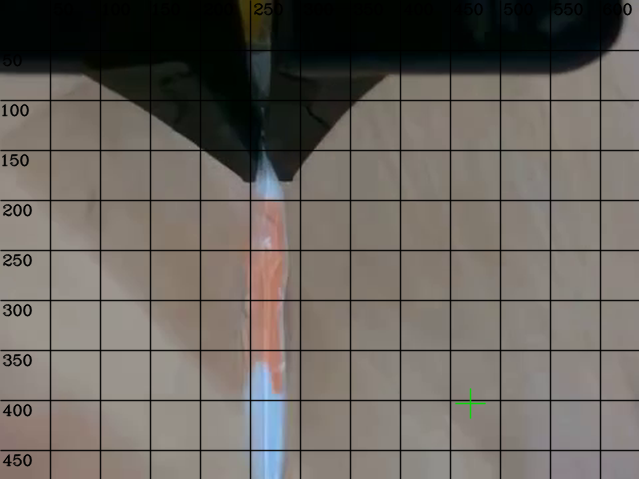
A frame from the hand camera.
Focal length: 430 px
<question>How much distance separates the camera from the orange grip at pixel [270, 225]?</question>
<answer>140 millimeters</answer>
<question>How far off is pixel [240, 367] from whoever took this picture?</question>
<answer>166 millimeters</answer>
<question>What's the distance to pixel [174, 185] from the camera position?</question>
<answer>132 millimeters</answer>
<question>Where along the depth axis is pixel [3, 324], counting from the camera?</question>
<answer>149 millimeters</answer>
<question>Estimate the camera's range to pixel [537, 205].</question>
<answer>145 millimeters</answer>
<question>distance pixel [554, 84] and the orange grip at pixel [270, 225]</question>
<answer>96 millimeters</answer>
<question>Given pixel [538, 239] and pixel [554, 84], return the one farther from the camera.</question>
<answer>pixel [538, 239]</answer>
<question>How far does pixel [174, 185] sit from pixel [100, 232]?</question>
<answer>30 millimeters</answer>
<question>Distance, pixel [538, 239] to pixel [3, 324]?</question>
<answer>191 millimeters</answer>
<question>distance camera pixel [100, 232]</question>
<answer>137 millimeters</answer>
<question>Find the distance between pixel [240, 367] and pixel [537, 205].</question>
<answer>122 millimeters</answer>
